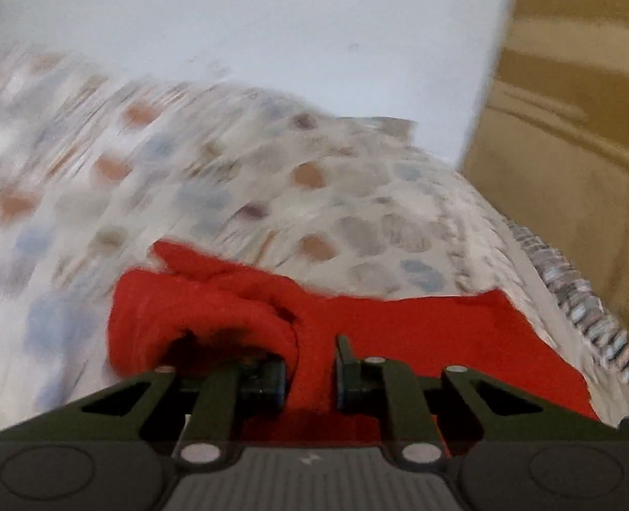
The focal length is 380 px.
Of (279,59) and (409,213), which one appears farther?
(279,59)

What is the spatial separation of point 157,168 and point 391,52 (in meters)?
1.212

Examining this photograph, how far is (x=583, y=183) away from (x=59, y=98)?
1.312m

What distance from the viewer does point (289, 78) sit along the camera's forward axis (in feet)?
4.474

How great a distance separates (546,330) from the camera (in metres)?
0.420

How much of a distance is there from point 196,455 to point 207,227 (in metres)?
0.401

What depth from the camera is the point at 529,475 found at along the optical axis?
4.7 centimetres

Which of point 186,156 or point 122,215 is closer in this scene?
point 122,215

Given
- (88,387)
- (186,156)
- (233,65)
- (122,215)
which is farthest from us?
(233,65)

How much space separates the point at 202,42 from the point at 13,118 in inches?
40.43

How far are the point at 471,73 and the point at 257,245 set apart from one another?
4.747 feet

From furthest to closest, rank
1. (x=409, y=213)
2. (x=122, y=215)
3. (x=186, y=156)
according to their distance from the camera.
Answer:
(x=409, y=213) > (x=186, y=156) > (x=122, y=215)

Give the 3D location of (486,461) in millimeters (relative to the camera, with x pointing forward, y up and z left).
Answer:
(53, -36, -30)

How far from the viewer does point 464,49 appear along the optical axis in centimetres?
134.1

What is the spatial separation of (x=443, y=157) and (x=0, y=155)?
5.274 feet

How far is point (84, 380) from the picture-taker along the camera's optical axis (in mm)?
226

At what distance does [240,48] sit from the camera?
4.201 feet

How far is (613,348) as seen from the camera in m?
0.485

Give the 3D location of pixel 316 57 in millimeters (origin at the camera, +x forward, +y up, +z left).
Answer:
(1330, 775, -9)

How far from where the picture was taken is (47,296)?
0.883 ft

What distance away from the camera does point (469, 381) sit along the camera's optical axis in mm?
89

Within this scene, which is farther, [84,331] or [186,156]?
[186,156]

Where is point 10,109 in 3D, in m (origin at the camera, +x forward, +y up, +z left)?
(0.437, 0.241, 0.504)
